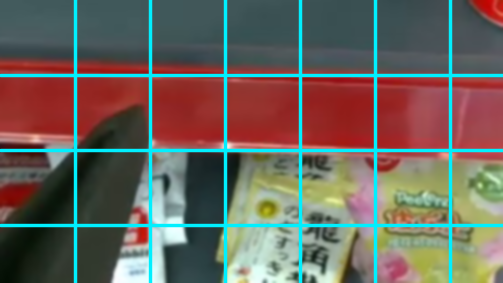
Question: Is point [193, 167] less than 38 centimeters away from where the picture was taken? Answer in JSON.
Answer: {"value": false}

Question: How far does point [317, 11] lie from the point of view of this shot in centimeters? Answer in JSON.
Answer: {"value_cm": 26.8}

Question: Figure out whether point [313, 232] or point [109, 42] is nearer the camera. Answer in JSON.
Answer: {"value": "point [109, 42]"}

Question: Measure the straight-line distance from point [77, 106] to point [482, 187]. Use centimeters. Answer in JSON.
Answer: {"value_cm": 34.6}

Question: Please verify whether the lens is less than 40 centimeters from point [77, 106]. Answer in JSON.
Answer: {"value": true}

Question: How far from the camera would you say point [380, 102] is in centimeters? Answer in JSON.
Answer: {"value_cm": 24.7}

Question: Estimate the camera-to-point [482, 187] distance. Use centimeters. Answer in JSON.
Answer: {"value_cm": 47.3}

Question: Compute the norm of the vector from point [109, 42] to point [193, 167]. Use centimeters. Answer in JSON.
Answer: {"value_cm": 47.7}

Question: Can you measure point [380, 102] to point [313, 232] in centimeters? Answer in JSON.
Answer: {"value_cm": 40.6}

